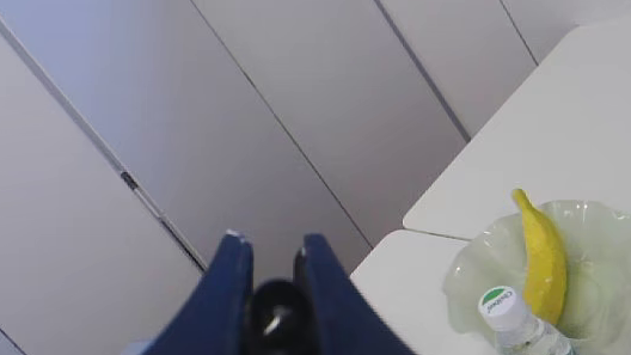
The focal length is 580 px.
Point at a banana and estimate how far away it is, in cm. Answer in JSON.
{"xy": [543, 255], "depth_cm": 66.9}
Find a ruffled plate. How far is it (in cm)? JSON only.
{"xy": [608, 261], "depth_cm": 64.6}
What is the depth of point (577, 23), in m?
1.212
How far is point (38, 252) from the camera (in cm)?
126.4
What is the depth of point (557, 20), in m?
1.244
